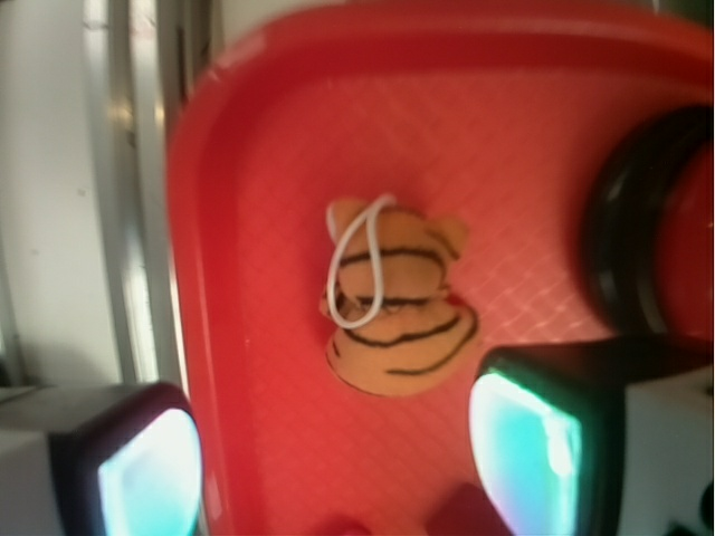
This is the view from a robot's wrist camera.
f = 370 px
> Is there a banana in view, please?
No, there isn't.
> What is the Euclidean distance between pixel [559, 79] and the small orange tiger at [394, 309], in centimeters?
9.0 centimetres
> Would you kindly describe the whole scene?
A small orange plush toy with black stripes and a white cord loop lies in a red tray with a textured base. A round black and red object sits at the right, and two gripper fingers with bright, glowing pads reach in from the bottom. Pale surfaces and metallic strips run along the left side, outside the tray.
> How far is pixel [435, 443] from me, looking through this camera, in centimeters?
13.7 centimetres
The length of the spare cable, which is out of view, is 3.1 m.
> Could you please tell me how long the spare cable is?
3.1 m
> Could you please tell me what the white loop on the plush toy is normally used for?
Hanging or attaching it
